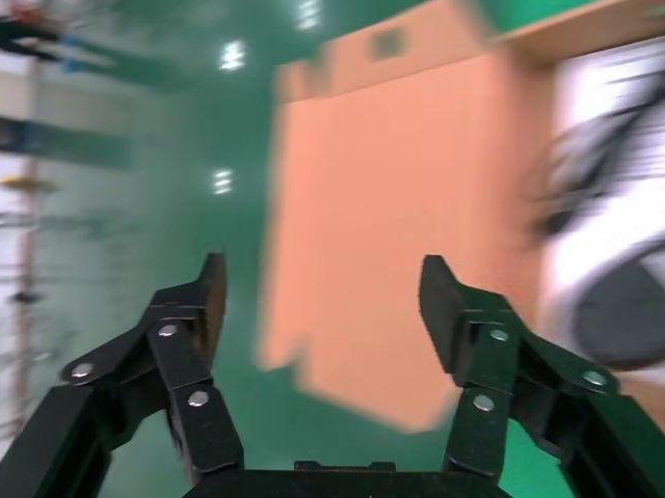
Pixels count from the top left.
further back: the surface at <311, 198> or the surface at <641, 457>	the surface at <311, 198>
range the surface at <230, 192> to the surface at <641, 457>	59 centimetres
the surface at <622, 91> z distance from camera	29 centimetres
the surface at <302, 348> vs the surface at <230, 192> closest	the surface at <302, 348>
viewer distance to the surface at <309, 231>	45 centimetres
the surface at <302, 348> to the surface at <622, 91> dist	32 centimetres
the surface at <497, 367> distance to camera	10 centimetres
